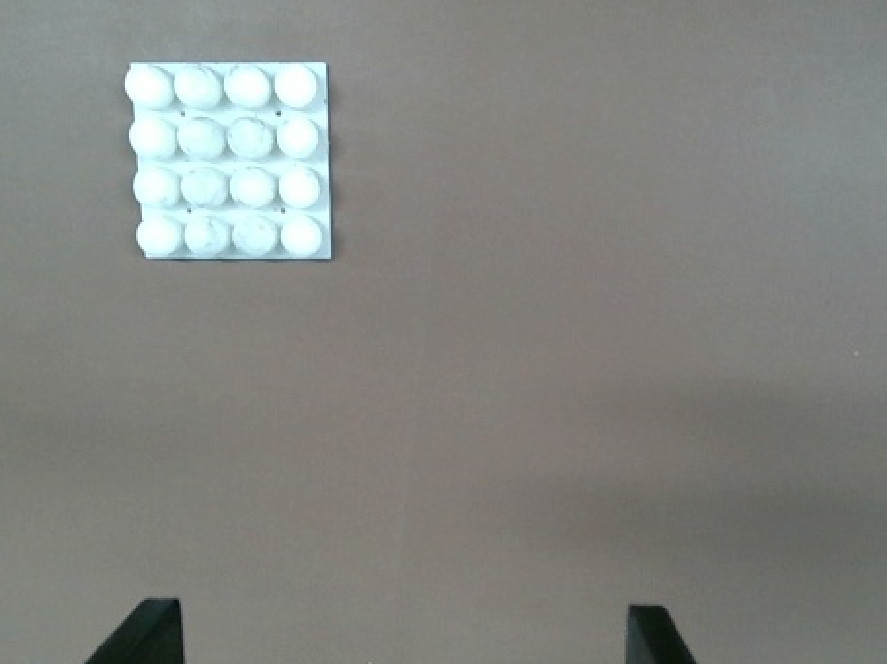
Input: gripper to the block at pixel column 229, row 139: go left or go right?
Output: left
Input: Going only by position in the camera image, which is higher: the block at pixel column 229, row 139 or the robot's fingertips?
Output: the block at pixel column 229, row 139
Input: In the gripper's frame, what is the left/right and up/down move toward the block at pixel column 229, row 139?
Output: 5.4 inches to the left and 6.1 inches up
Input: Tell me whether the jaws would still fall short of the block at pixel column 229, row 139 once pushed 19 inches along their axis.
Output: no
